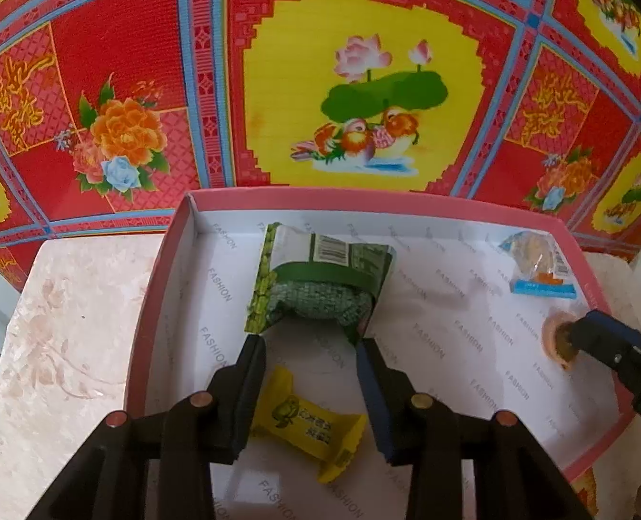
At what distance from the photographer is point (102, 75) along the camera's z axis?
84 mm

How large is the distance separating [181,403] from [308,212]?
0.399 ft

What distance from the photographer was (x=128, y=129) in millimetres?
110

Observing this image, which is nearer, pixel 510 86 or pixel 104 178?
pixel 510 86

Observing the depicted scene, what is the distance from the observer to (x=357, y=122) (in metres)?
0.129

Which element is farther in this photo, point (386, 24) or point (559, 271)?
point (559, 271)

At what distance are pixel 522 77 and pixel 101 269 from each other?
26.5 cm

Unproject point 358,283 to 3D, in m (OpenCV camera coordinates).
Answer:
(0.016, 0.010, 0.121)

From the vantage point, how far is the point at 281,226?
0.460ft

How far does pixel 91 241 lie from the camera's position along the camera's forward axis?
15.4 centimetres

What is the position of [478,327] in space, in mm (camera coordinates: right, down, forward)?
(92, 38, 148)

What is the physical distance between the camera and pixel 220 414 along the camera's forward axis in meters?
0.070

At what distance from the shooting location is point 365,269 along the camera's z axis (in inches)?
4.99

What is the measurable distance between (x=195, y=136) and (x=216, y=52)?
45 mm

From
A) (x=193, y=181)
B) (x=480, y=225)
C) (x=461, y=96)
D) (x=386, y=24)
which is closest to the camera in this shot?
(x=386, y=24)

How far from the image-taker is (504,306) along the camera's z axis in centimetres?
15.9

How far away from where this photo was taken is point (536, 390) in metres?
0.125

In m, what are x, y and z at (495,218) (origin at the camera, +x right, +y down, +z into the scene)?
(0.126, -0.030, 0.181)

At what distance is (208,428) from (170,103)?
131 millimetres

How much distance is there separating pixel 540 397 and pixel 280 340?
15.7 centimetres

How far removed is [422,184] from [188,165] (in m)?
0.132

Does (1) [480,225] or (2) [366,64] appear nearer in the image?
(2) [366,64]

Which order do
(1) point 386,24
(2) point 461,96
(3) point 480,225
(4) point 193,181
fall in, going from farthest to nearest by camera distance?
1. (3) point 480,225
2. (4) point 193,181
3. (2) point 461,96
4. (1) point 386,24
